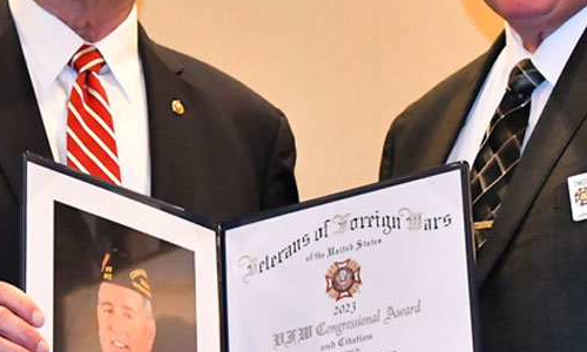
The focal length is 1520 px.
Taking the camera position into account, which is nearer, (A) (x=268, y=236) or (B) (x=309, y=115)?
(A) (x=268, y=236)

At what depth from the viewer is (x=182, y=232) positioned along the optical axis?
8.88ft

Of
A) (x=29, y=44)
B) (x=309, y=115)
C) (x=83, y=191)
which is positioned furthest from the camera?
(x=309, y=115)

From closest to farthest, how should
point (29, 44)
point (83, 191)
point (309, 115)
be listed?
1. point (83, 191)
2. point (29, 44)
3. point (309, 115)

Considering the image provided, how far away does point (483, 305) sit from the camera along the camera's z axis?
9.03 feet

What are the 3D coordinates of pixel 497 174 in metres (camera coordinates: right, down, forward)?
(0.38, 0.00, 2.86)

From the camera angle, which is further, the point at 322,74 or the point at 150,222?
the point at 322,74

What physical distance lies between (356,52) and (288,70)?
8.1 inches

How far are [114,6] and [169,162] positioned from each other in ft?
1.27

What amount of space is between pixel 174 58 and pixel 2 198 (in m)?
0.66

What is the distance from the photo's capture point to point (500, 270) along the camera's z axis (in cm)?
273

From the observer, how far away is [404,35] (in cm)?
438

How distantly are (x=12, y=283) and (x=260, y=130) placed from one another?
0.77 m

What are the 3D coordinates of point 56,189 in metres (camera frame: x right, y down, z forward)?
(-0.39, 0.02, 2.51)

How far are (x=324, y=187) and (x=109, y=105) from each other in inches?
51.3

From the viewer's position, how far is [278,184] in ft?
11.1

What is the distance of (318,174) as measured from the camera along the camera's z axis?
433cm

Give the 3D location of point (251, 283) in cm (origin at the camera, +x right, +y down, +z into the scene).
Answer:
(-7, 19, 272)

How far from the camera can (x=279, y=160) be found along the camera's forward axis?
11.2 feet

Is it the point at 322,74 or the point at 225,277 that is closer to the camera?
the point at 225,277

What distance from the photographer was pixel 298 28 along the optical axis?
432 cm

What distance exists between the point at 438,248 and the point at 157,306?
491 millimetres

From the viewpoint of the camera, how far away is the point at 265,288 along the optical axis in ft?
8.87
